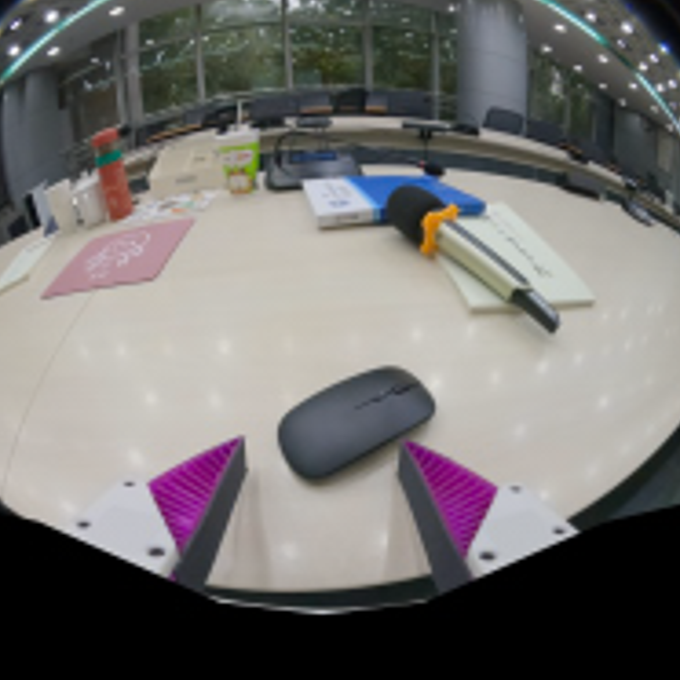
> How far away does pixel (276, 579) sit from the point where this was shot?
Roughly 14.3 cm from the viewpoint.
> From pixel (564, 276), how far is pixel (352, 382)?
Somewhere around 35.3 cm.
> What distance is pixel (564, 276) from the camera at?
Estimated at 35.7 cm.
> Is pixel (239, 272) in front of pixel (352, 382), as seen from the camera? (Y/N)
N
